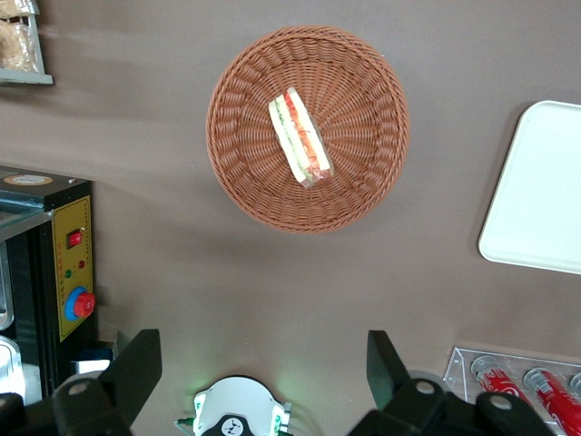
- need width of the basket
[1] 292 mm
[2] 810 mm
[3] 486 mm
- 1
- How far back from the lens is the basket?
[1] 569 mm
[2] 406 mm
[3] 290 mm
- 1
